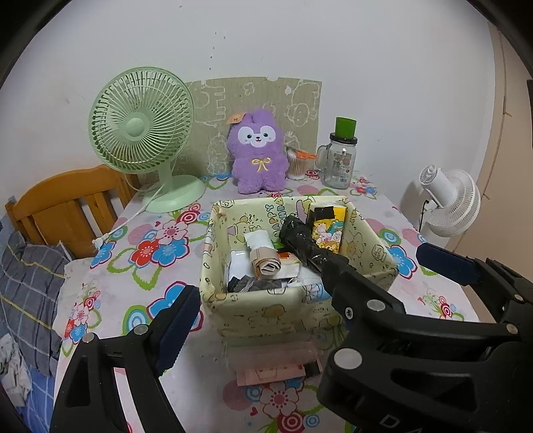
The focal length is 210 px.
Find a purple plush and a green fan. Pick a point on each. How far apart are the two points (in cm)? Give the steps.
Purple plush: pixel (254, 140), depth ~ 44.6 cm
Green fan: pixel (141, 115), depth ~ 25.4 cm
Offset in the image plane ~ 18.1 cm
Depth offset = 44.6 - 25.4 = 19.2 cm
Total distance = sqrt(offset in the image plane**2 + depth offset**2) = sqrt(18.1**2 + 19.2**2) = 26.4 cm
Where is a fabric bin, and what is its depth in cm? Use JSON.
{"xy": [300, 308], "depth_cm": 17.4}
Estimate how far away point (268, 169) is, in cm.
45.9
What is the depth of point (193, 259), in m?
0.321
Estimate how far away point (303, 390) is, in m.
0.170
